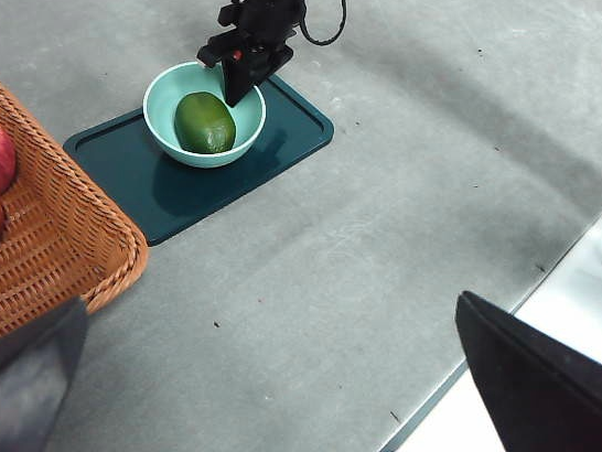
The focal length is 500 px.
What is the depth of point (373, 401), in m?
0.395
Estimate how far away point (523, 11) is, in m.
0.790
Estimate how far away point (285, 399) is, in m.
0.389
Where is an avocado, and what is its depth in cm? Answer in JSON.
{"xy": [205, 121], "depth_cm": 49.5}
